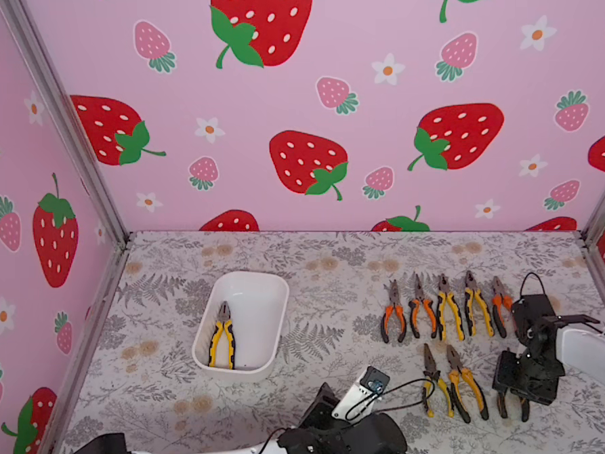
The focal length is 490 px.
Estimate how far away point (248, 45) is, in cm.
91.9
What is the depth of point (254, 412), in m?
0.94
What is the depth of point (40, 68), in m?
0.90
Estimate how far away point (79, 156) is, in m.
1.05
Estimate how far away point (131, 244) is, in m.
1.23
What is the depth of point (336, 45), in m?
0.93
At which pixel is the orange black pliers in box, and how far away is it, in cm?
(413, 305), 108.8 cm
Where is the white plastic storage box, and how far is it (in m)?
(257, 301), 1.091 m
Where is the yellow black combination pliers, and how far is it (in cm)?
(224, 324), 104.8 cm
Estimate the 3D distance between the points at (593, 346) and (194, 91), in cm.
83.7
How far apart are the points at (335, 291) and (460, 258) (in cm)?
31.7
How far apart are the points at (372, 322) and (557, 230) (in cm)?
57.3
